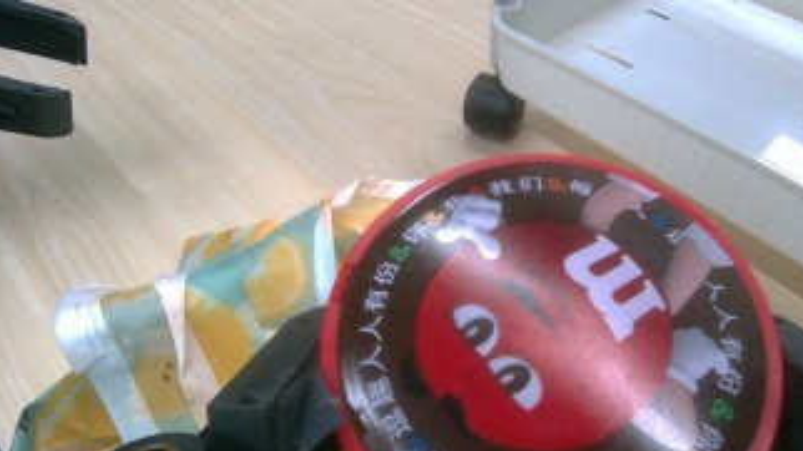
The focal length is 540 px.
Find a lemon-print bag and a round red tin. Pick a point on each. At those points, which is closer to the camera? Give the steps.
Lemon-print bag: at (255, 287), depth ≈ 18.6 cm
Round red tin: at (552, 370), depth ≈ 7.7 cm
Compare the depths: 7.7 < 18.6
Closer: round red tin
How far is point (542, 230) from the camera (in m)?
0.088
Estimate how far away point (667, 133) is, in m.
0.247
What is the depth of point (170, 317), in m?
0.124
